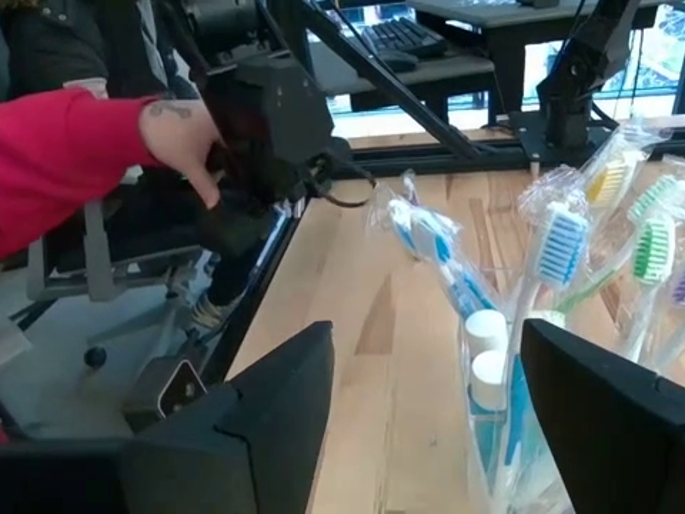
Depth of the spot at <571, 447> from the viewer?
a: 43 mm
b: 12 mm
c: 23 mm
d: 79 mm
d: 79 mm

Is the distance from the camera to the spot at <308, 370> smaller than the distance from the camera to the spot at <455, 293>?
a: Yes
b: No
a: Yes

Camera distance of the spot at <377, 36>?
a: 1125 mm
b: 1734 mm
a: 1125 mm

which is deeper the spot at <457, 59> or the spot at <438, 310>
a: the spot at <457, 59>
b: the spot at <438, 310>
a: the spot at <457, 59>

i need the depth for the spot at <42, 107>
a: 352 mm
b: 166 mm
c: 78 mm
d: 749 mm
a: 352 mm

Distance between the spot at <308, 370> and the spot at <438, 310> please
a: 339 mm
b: 623 mm
c: 1143 mm
d: 185 mm
a: 339 mm

Please give distance of the spot at <42, 107> from the spot at <377, 36>.
a: 201 mm
b: 2025 mm
c: 937 mm
d: 434 mm
c: 937 mm

